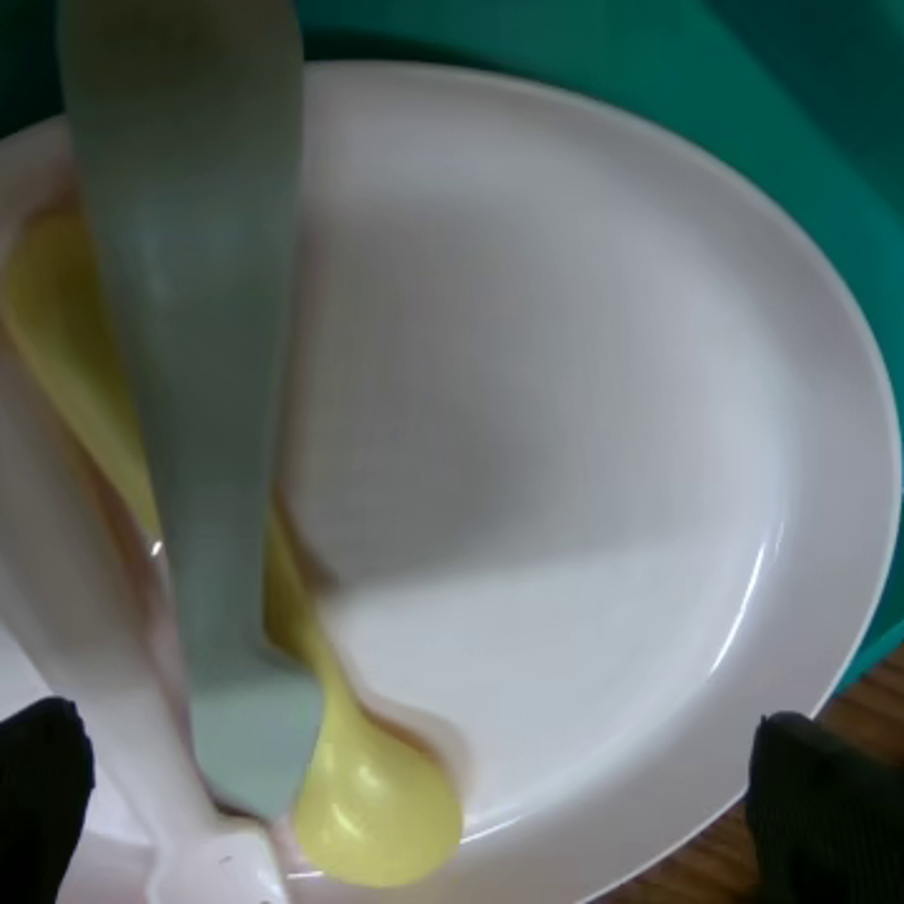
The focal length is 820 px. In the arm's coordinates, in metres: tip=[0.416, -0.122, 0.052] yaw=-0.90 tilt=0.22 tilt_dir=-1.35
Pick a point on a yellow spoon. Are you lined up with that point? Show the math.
Yellow spoon: pixel (377, 817)
Going straight down, the gripper lands at: (360, 508)
Gap right in the image ~ 0.000 m
Gap up in the image ~ -0.070 m
Image right, in the arm's axes = (cos(yaw), sin(yaw)) = (cos(-0.90), sin(-0.90)) = (0.622, -0.783)
Image up, in the arm's axes = (-sin(yaw), cos(yaw)) = (0.783, 0.622)
Move = gap right * image right + gap up * image up = 0.000 * (0.622, -0.783) + (-0.070) * (0.783, 0.622) = (-0.055, -0.044) m
Goal = tip + move = (0.416, -0.122) + (-0.055, -0.044) = (0.361, -0.166) m
Distance to move = sqrt((-0.055)**2 + (-0.044)**2) = 0.070 m
Lined up (within 0.02 m)? 0.070 >= 0.02, so no
